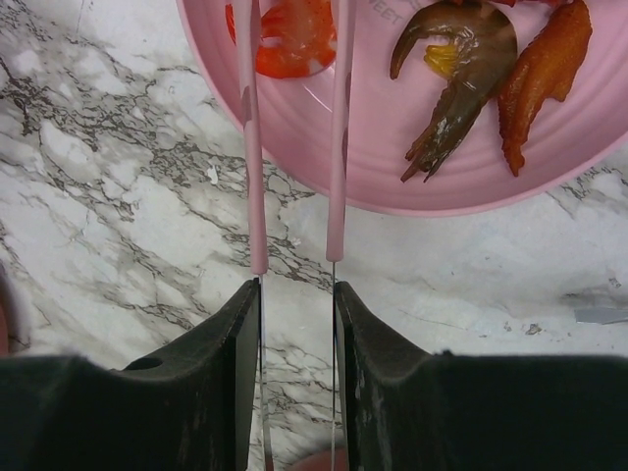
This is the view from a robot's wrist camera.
What are the coordinates, in metres, of the food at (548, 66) in a camera-centered frame with axes x right, y down, z forward?
Answer:
(0.086, -0.064, 0.141)
